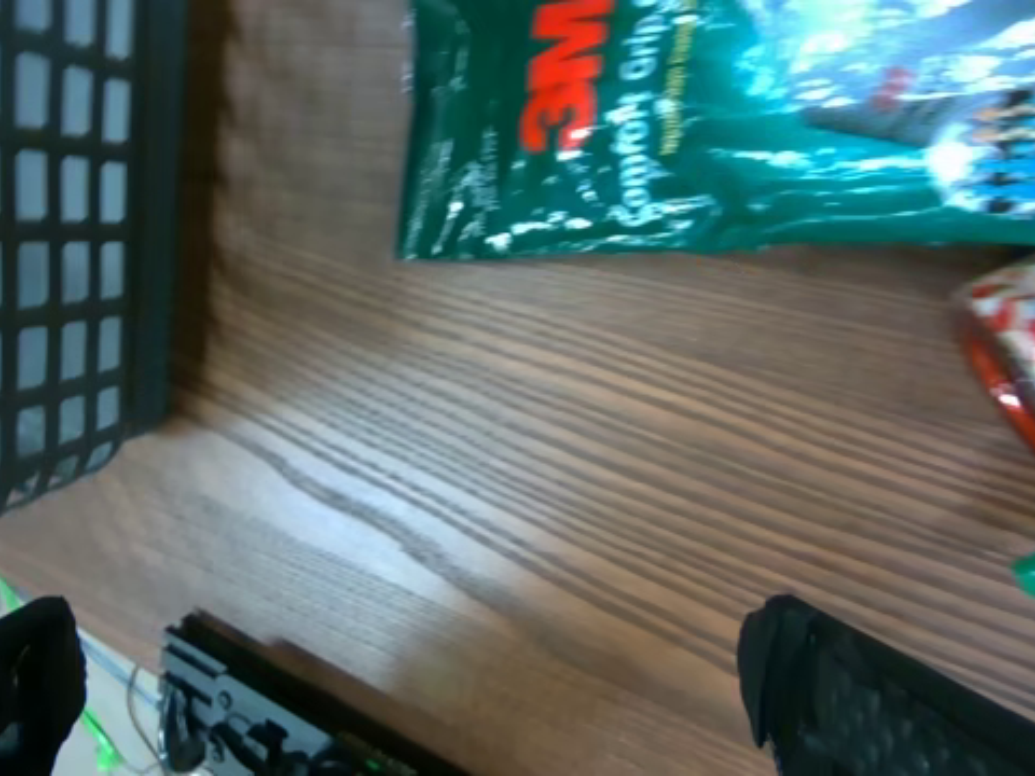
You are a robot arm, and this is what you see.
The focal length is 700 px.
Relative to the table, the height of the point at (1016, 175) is 2.3 inches.
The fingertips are 8.3 inches off the table.
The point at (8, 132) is 4.4 inches above the table.
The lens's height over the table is 11.4 inches.
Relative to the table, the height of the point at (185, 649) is 0.7 inches.
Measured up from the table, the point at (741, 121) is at 1.4 inches.
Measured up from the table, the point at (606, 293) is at 0.0 inches.
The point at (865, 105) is 1.8 inches above the table.
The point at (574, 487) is 0.0 inches above the table.
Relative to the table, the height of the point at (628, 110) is 1.1 inches.
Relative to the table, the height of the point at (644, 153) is 1.2 inches.
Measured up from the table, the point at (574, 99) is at 1.0 inches.
